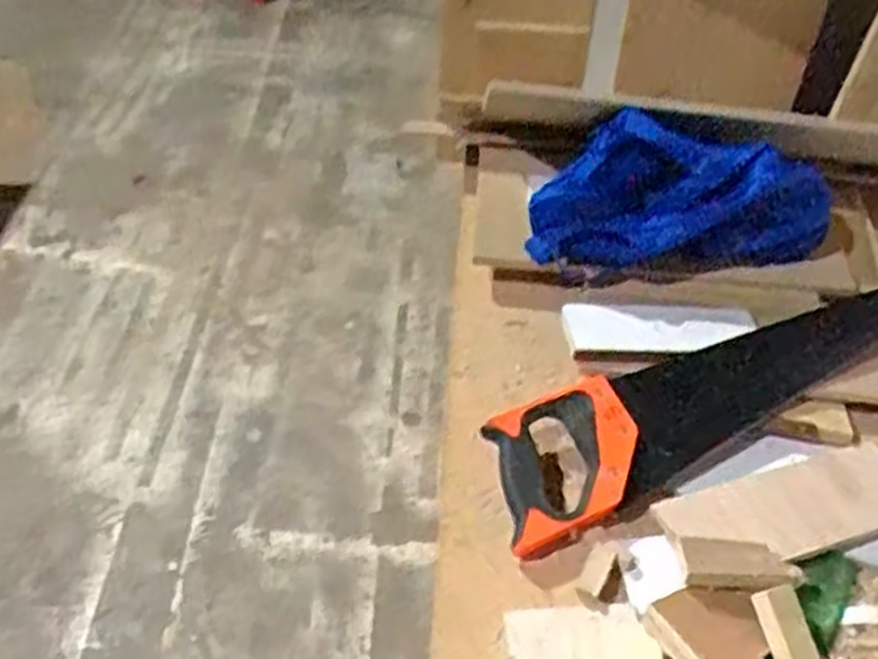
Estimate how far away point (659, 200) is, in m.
0.800
